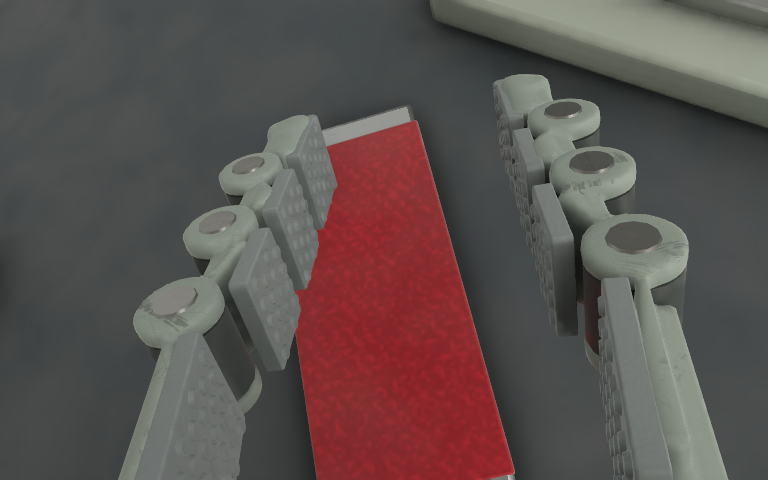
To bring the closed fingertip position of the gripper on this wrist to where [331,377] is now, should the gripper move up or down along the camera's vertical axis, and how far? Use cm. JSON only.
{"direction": "down", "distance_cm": 6.4}

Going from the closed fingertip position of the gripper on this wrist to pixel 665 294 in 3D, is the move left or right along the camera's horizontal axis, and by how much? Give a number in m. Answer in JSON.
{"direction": "right", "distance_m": 0.034}

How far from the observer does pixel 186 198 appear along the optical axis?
25.9 cm

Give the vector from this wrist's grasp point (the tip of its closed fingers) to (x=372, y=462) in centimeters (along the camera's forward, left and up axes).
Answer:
(4.2, 1.0, -8.7)

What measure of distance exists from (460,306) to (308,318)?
5.3cm

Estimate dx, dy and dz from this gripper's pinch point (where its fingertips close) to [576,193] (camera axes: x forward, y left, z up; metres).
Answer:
(-0.044, -0.027, -0.010)

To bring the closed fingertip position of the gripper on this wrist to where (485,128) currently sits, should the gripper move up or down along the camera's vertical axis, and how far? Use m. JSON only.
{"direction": "up", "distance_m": 0.027}

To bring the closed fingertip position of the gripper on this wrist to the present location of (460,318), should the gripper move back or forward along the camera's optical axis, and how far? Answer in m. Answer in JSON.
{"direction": "forward", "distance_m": 0.054}

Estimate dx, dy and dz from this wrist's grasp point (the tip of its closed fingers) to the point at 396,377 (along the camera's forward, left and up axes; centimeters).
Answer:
(5.0, 0.2, -6.3)

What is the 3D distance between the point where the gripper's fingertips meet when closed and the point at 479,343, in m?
0.076

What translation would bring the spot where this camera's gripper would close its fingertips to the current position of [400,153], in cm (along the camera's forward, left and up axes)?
(8.3, 0.0, 1.6)

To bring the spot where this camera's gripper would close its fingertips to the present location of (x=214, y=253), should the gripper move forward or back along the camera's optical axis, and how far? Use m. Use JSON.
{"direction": "back", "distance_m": 0.033}

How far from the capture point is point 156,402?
8.4 cm

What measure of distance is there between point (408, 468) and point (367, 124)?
0.129 metres

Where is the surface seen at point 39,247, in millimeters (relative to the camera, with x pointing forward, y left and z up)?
(265, 151, -3)

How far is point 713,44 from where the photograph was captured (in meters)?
0.213

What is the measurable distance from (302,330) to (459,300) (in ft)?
0.183

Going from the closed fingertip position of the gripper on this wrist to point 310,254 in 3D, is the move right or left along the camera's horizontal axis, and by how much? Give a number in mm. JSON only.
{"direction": "left", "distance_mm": 23}

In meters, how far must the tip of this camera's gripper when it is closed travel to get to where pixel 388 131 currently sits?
0.091

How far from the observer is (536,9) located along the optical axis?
0.769ft
